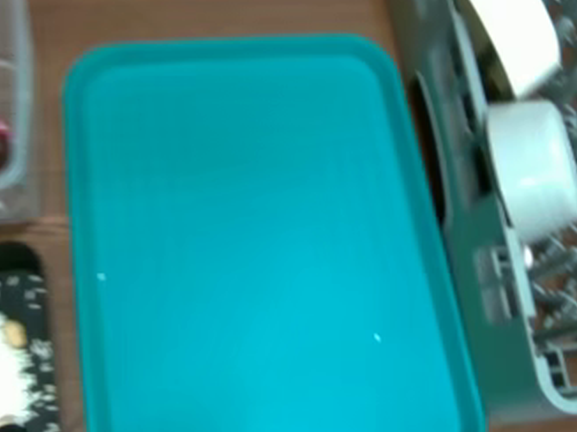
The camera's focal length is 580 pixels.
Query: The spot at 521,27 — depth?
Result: around 17.8 inches
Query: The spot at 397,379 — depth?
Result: around 18.2 inches
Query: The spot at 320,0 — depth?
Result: around 23.4 inches
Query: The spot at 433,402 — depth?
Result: around 18.1 inches
